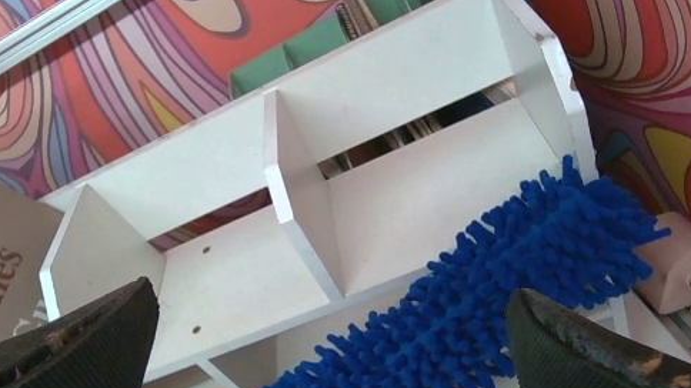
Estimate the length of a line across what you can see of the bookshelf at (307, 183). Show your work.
Physical span ≈ 19.0 cm
Endpoints: (258, 89), (369, 303)
Span in pixels = sqrt((369 - 258)^2 + (303 - 89)^2) = 241 px
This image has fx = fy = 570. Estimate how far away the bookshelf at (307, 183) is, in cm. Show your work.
Depth = focal length * physical span / span in pixels = 570 * 19.0 / 241 = 44.9 cm
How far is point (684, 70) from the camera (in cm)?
43.1
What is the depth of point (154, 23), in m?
0.708
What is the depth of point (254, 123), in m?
0.465
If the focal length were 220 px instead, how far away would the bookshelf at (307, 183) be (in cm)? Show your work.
Depth = focal length * physical span / span in pixels = 220 * 19.0 / 241 = 17.3 cm
